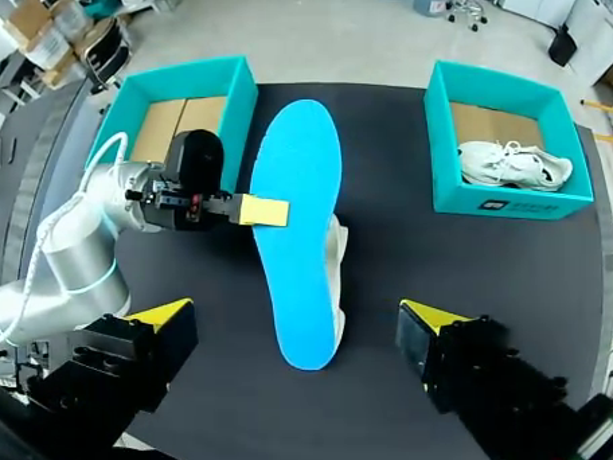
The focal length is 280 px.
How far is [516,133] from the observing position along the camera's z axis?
0.547m

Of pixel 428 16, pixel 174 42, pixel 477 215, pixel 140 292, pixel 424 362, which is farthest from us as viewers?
pixel 174 42

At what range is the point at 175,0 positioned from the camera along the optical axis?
2.044 metres

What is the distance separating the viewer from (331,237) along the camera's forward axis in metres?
0.467

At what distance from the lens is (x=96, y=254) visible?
29.3cm

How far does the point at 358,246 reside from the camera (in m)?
0.544

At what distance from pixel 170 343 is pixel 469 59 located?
7.474 feet

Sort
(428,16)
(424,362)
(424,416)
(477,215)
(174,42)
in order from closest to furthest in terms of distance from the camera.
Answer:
(424,362) → (424,416) → (477,215) → (428,16) → (174,42)

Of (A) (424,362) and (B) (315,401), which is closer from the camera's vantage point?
(A) (424,362)

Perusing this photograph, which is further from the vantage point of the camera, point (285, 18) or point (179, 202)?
point (285, 18)

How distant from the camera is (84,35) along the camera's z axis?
151.8 centimetres

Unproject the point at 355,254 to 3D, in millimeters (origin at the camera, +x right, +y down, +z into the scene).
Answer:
(95, 49, 541)

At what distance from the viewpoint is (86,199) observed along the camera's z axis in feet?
0.988

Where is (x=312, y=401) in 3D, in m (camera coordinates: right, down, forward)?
(0.014, 0.337, 0.481)

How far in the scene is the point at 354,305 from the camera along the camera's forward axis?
0.518m

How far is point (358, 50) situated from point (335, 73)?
28.4cm

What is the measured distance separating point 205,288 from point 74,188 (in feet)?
3.071

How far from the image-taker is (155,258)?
1.929ft

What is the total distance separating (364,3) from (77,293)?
2.584 meters

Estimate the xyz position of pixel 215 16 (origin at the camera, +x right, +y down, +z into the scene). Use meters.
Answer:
(-0.821, -1.912, 1.928)

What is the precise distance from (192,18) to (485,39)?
8.732 ft

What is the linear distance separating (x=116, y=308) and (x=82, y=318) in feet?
0.189
